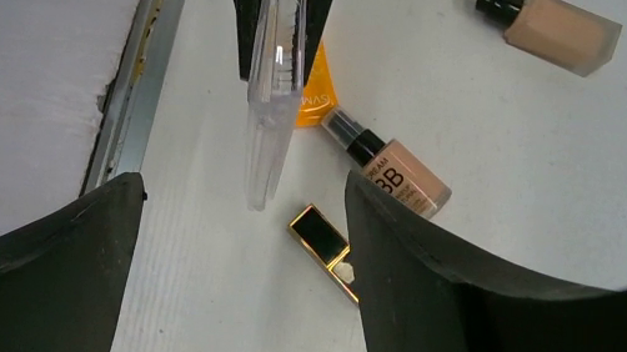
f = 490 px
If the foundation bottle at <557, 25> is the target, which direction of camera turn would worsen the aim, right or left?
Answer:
left
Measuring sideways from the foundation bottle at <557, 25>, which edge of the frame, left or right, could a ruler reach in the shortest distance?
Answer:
right
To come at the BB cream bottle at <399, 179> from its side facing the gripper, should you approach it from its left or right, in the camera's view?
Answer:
left
